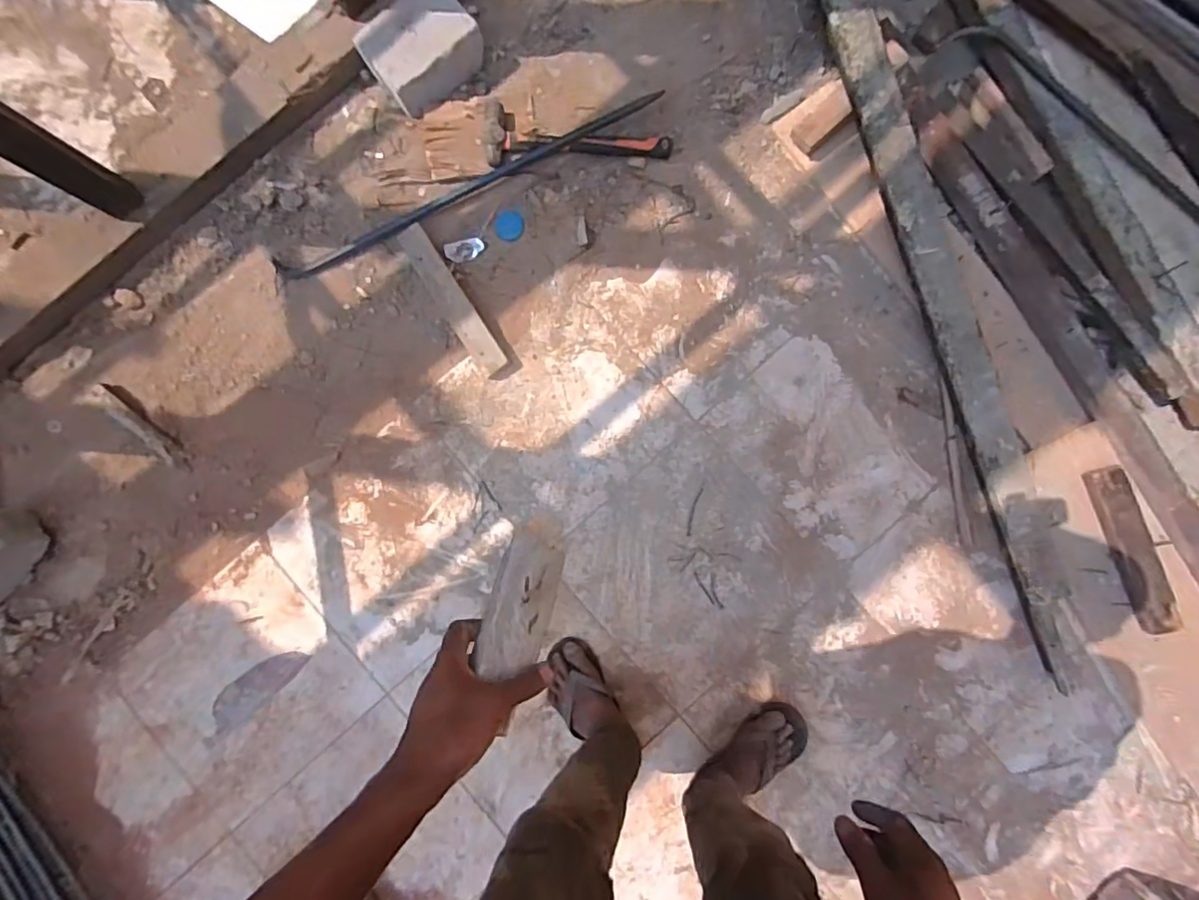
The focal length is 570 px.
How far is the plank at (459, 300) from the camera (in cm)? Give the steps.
Endpoints: (406, 231), (499, 373)
Real size: about 33.2 cm
Size in pixels = sqrt((499 - 406)^2 + (373 - 231)^2) = 170 px
Distance = focal length * real size / size in pixels = 570 * 33.2 / 170 = 111.3 cm
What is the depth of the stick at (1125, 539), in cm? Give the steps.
Endpoints: (1100, 468), (1165, 633)
Real size: about 32.2 cm
Size in pixels = sqrt((1165 - 1100)^2 + (633 - 468)^2) = 177 px
Distance = focal length * real size / size in pixels = 570 * 32.2 / 177 = 103.7 cm
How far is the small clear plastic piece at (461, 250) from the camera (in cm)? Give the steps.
Endpoints: (444, 255), (486, 244)
Real size: about 8.6 cm
Size in pixels = sqrt((486 - 444)^2 + (255 - 244)^2) = 43 px
Distance = focal length * real size / size in pixels = 570 * 8.6 / 43 = 114.0 cm
